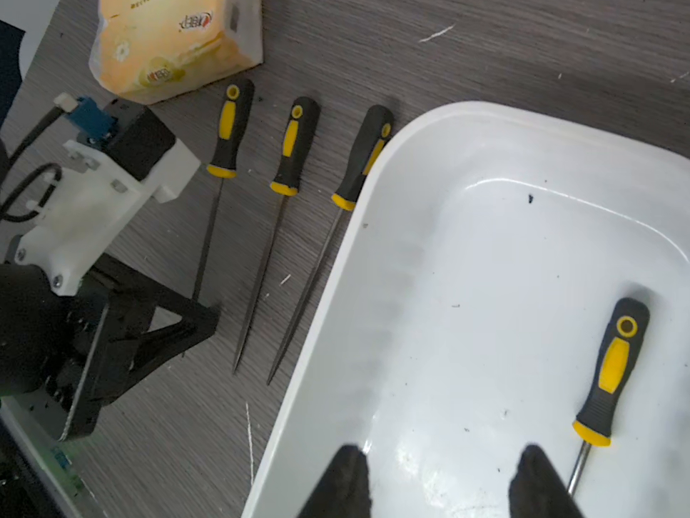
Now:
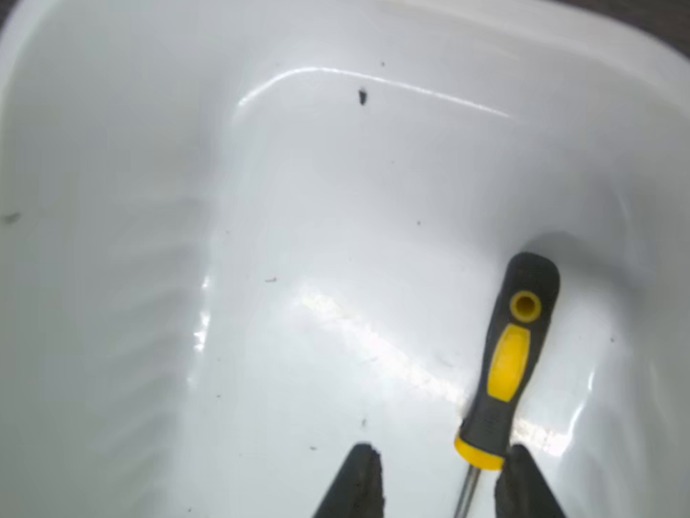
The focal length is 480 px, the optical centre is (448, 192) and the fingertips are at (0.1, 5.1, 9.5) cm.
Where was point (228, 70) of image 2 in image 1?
[459, 175]
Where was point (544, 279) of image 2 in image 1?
[640, 311]
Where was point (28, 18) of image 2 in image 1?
[401, 138]
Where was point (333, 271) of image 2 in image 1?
[494, 305]
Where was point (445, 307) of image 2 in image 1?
[566, 336]
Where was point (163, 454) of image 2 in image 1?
[361, 419]
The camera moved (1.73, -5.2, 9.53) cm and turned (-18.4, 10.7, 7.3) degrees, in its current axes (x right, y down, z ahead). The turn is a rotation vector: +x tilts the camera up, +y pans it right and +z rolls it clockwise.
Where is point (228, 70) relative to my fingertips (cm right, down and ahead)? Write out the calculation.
In image 1: (459, 175)
Lens distortion: small
Corrected for the turn = (459, 175) rotated by (18.4, -10.7, -7.3) degrees = (353, 16)
Parallax in x = 353 - 228 = 125 px
Pixels from centre = 353 - 448 = -95 px
Depth = (focal length * move right - pixels from centre * move ahead) / parallax = (480 * 1.73 - (-95) * 9.53) / 125 = (830.4 - (-905.35)) / 125 = 1735.75 / 125 = 13.9 cm
Right of the camera: about -6.4 cm
Down from the camera: about -3.3 cm
Offset = (right, down, depth) - fingertips = (-6.4, -3.3, 13.9) - (0.1, 5.1, 9.5) = (-6.5, -8.4, 4.4) cm
Between the fingers? no
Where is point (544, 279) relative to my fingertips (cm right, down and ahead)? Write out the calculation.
In image 1: (640, 311)
Lens distortion: small
Corrected for the turn = (640, 311) rotated by (18.4, -10.7, -7.3) degrees = (542, 134)
Parallax in y = 134 - 279 = -145 px
Pixels from centre = 134 - 192 = -58 px
Depth = (focal length * move down - pixels from centre * move ahead) / parallax = (480 * (-5.2) - (-58) * 9.53) / (-145) = (-2496 - (-552.74)) / (-145) = -1943.26 / (-145) = 13.4 cm
Right of the camera = (x - centre x) * depth / focal length = (544 - 448) * 13.4 / 480 = 2.7 cm
Down from the camera = (y - centre y) * depth / focal length = (279 - 192) * 13.4 / 480 = 2.4 cm
Offset = (right, down, depth) - fingertips = (2.7, 2.4, 13.4) - (0.1, 5.1, 9.5) = (2.6, -2.7, 3.9) cm
Between the fingers? no
